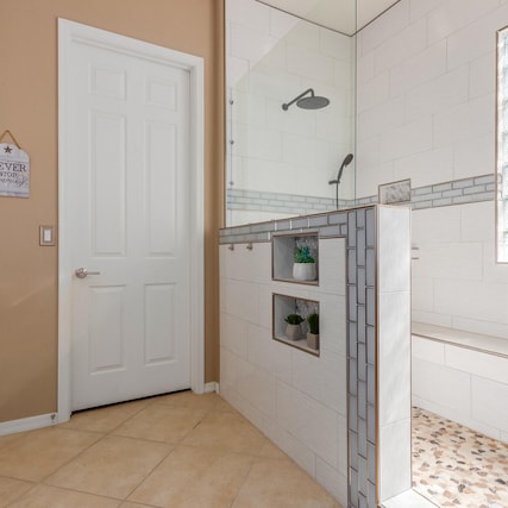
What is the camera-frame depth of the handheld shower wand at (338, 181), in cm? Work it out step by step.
Edges: (352, 153), (335, 209)
True size parallel to the image plane ≈ 30.5 cm
Size in pixels = sqrt((352 - 335)^2 + (209 - 153)^2) = 59 px
Focal length ≈ 370 px
Depth = focal length * true size / size in pixels = 370 * 30.5 / 59 = 191.3 cm
